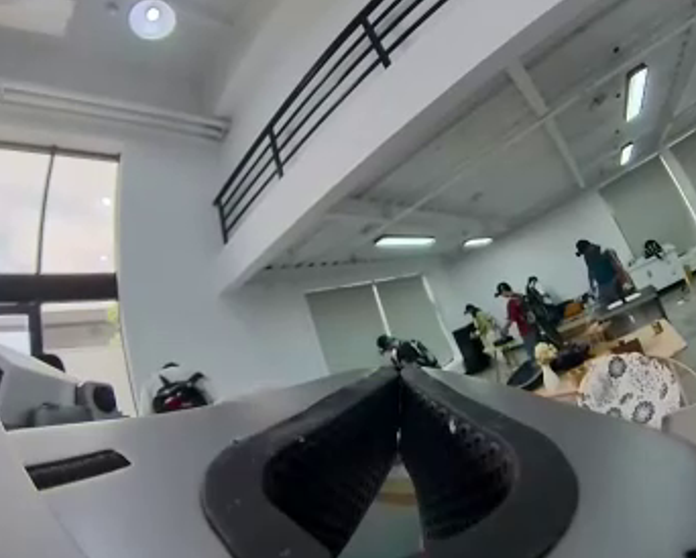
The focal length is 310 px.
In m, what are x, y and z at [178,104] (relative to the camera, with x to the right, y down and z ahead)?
(-2.661, -2.481, 3.952)

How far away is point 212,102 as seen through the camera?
399.1 cm

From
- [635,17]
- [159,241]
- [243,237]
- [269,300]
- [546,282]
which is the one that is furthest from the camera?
[546,282]

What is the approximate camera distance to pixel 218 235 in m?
4.113

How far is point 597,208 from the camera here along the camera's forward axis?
4678 mm

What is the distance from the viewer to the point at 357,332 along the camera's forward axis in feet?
16.567

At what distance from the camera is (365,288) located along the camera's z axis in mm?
5486

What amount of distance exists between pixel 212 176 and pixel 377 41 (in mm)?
3307

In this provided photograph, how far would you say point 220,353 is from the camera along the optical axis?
3.640 meters

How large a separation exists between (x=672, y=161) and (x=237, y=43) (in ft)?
25.935

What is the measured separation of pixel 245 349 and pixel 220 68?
153.76 inches

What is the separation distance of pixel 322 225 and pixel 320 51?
1862mm

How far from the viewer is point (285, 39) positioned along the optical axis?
9.642 feet

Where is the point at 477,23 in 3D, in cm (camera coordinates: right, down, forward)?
(67.8, -138.8, 121.8)

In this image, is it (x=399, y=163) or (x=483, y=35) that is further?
(x=399, y=163)

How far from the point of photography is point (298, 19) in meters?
2.708

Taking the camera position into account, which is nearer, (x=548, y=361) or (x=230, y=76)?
(x=548, y=361)

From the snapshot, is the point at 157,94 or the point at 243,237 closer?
the point at 243,237

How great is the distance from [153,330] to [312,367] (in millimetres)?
2024

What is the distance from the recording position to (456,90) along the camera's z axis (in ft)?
4.731

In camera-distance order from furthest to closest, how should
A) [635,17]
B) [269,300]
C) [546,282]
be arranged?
1. [546,282]
2. [269,300]
3. [635,17]

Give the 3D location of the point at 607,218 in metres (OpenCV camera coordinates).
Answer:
(4.949, -0.976, 4.564)

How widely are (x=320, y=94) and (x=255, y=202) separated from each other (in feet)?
4.876
